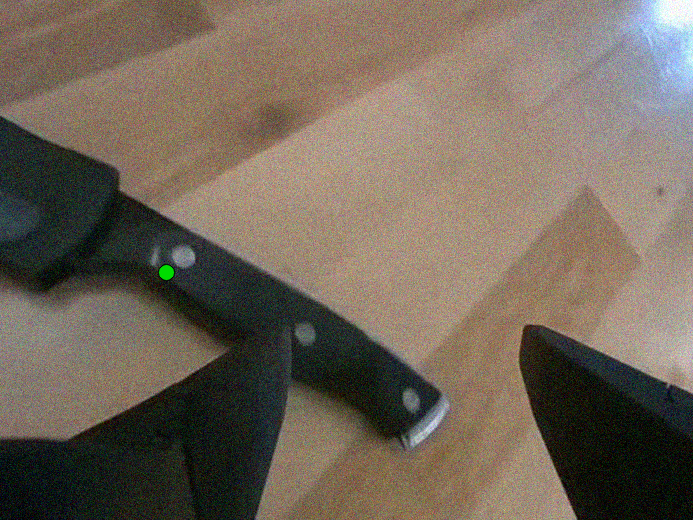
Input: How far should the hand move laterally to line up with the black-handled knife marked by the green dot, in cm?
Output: 6.1 left
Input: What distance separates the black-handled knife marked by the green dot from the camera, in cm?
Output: 11.7
